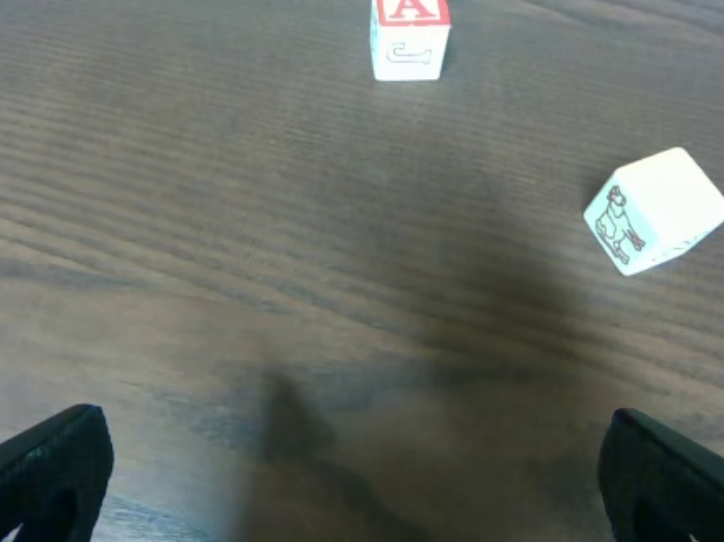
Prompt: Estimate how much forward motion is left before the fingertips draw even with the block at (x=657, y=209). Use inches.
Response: 3.7

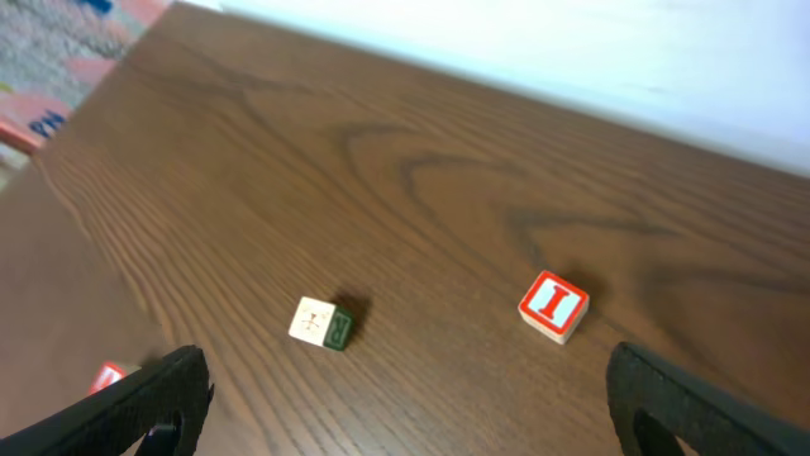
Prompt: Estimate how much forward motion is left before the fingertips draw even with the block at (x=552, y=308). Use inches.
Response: 5.1

